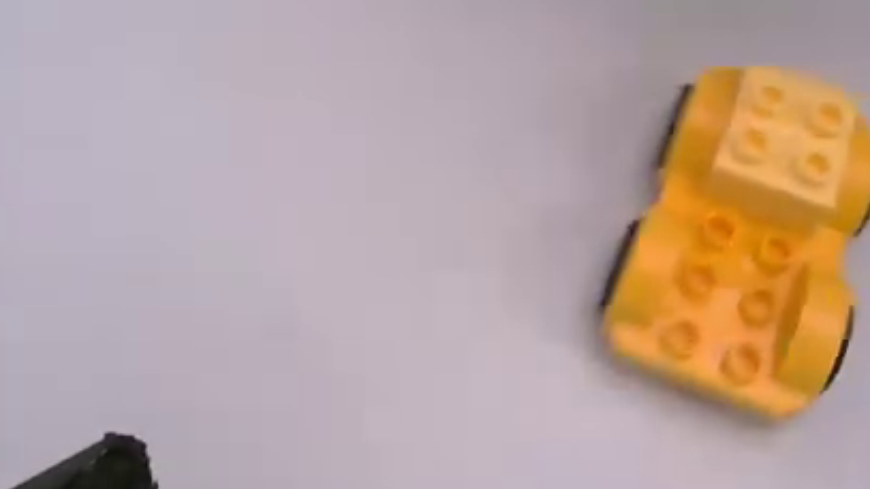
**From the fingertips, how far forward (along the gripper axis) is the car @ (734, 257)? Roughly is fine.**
Something like 11 cm.

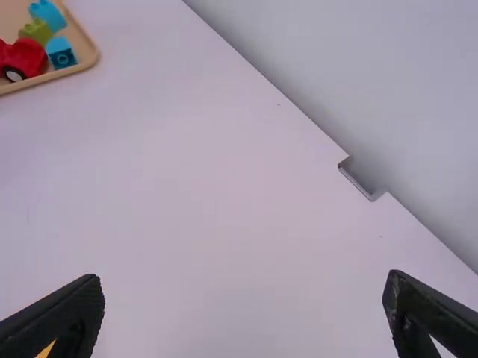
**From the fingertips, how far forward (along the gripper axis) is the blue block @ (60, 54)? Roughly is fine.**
Something like 35 cm.

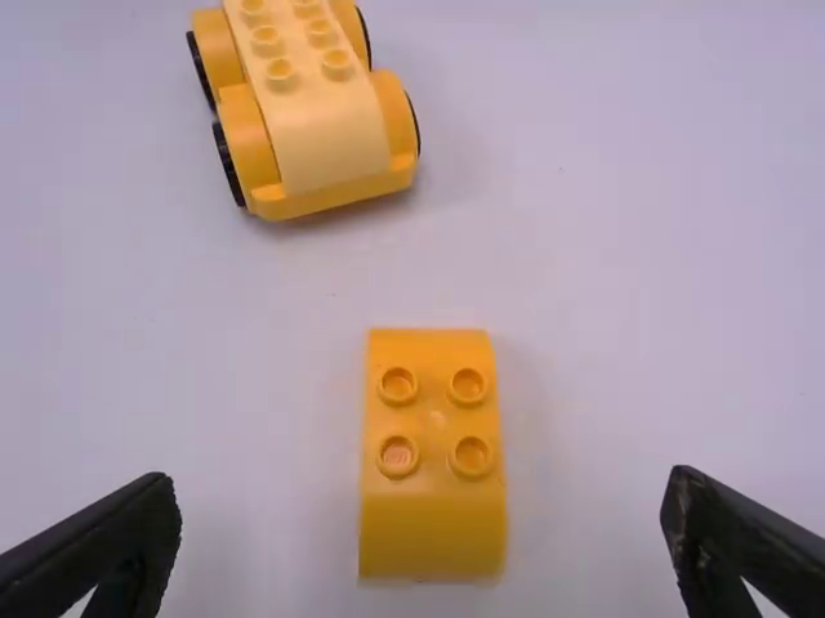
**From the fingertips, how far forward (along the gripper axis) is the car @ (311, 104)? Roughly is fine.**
Something like 8 cm.

